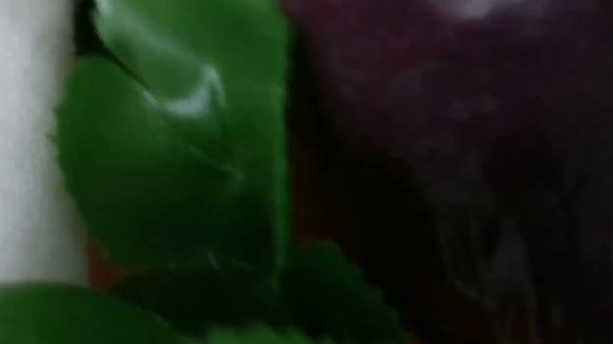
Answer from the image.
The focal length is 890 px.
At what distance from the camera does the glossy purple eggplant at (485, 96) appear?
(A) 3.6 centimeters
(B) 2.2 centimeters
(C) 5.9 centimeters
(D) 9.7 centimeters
D
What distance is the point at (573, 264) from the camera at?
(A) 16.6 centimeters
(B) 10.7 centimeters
B
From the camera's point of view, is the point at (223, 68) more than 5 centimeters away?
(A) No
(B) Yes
B
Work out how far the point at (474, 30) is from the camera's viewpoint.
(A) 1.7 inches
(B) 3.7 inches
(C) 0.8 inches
B
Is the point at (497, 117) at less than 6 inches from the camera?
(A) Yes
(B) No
A
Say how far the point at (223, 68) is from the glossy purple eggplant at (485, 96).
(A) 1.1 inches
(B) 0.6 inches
A
